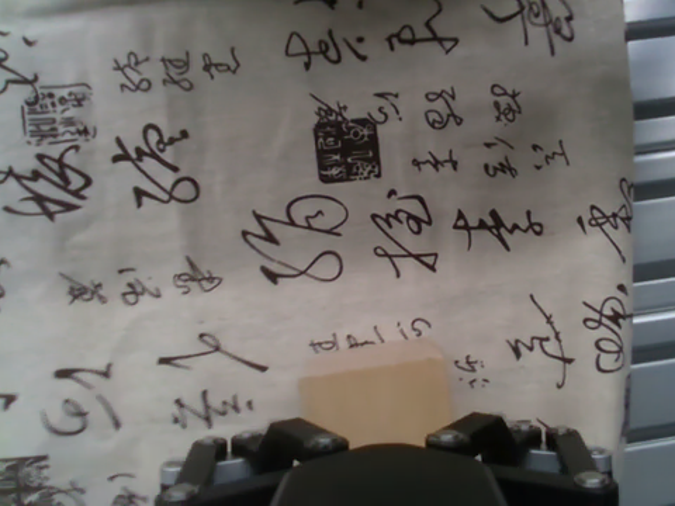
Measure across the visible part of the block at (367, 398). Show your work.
Actual size ~ 5.8 cm
Edge pixels: (302, 407), (448, 388)
Size in the image = sqrt((448 - 302)**2 + (407 - 388)**2) = 147 px
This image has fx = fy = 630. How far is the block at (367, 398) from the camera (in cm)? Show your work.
Depth = focal length * actual size / size in the image = 630 * 5.8 / 147 = 24.9 cm
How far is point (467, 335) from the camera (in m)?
0.309
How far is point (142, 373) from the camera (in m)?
0.300
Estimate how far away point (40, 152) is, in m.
0.299
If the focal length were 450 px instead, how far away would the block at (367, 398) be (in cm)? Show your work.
Depth = focal length * actual size / size in the image = 450 * 5.8 / 147 = 17.8 cm
